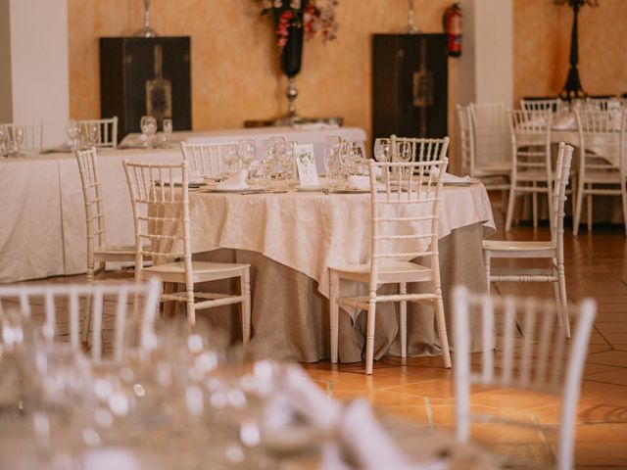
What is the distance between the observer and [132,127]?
48.0 feet

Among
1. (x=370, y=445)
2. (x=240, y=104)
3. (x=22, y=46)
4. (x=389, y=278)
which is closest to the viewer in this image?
(x=370, y=445)

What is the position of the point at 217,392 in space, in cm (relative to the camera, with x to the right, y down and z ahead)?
(-16, 26, 270)

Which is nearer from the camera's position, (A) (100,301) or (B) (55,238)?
(A) (100,301)

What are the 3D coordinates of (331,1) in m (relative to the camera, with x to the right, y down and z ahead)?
(0.19, -2.39, 16.91)

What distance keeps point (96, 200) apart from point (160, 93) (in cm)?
664

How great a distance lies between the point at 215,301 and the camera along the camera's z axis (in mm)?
7420

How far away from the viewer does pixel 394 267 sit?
739cm

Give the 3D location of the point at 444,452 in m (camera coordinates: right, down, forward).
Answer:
(0.22, 0.37, 2.83)

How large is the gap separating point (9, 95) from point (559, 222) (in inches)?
245

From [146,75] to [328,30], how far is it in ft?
9.11

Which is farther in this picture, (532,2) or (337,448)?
(532,2)

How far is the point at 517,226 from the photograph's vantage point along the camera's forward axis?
1405cm

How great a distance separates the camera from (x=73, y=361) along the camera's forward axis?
2813 mm

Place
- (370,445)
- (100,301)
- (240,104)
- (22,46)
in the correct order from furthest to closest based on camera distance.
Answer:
(240,104) > (22,46) > (100,301) > (370,445)

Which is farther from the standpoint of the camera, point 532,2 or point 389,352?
point 532,2

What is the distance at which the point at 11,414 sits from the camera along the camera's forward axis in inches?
113

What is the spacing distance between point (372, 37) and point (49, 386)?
15.0 metres

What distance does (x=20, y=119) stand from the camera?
521 inches

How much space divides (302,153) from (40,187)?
2846 millimetres

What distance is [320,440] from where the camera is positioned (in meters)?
2.47

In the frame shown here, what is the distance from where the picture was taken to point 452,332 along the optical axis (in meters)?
7.82

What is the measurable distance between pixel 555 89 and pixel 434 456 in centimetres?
1660
